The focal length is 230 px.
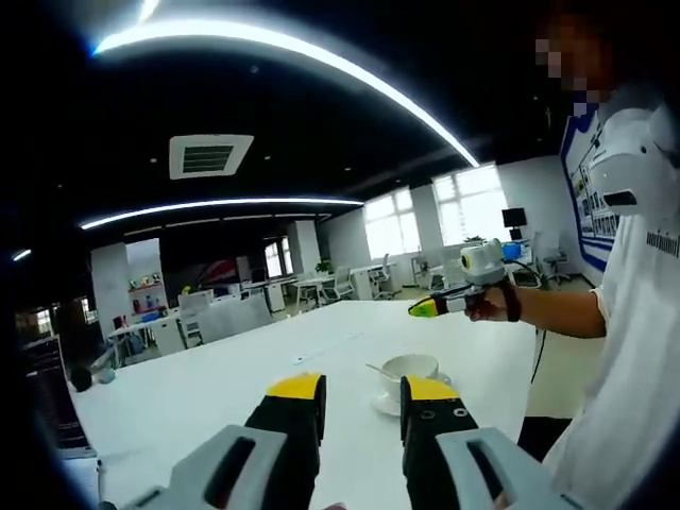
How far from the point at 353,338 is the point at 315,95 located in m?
2.254

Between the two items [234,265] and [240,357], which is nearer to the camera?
[240,357]

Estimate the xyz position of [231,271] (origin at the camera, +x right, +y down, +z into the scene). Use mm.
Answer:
(-3181, -112, 5028)

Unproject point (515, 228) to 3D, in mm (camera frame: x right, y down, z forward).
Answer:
(2933, -869, 3345)

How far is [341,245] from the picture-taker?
6.729 m

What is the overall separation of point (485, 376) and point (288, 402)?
0.420m

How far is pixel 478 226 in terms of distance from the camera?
163.98 inches

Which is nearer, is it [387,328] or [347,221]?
[387,328]

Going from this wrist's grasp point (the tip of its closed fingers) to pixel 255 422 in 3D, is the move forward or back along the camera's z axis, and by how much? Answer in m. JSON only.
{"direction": "back", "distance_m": 0.058}

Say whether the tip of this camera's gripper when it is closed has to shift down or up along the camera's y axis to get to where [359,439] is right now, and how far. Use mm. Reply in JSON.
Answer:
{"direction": "down", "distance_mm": 199}

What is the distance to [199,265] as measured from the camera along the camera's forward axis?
4.445 metres

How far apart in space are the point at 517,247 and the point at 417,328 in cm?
192.3

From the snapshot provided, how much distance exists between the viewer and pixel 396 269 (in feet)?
18.372

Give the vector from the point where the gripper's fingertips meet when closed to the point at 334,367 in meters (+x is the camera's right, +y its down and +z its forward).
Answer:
(-0.058, 0.188, 0.429)

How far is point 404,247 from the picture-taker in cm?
571.0

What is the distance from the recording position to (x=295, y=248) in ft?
19.727

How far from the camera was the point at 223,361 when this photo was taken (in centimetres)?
65.6

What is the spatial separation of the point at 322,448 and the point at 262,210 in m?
5.674

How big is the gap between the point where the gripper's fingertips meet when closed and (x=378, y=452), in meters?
0.233

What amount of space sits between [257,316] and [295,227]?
16.794 ft

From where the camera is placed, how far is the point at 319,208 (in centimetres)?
597.0

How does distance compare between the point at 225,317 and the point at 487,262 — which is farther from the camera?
the point at 225,317

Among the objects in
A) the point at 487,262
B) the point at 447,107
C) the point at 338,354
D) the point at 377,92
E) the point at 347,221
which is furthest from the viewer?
the point at 347,221

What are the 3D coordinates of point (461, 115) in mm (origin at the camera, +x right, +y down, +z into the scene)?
(1442, -2222, 2268)

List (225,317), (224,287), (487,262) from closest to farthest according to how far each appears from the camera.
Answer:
(487,262)
(225,317)
(224,287)

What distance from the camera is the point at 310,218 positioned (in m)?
6.327

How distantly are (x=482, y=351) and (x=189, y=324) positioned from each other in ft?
10.380
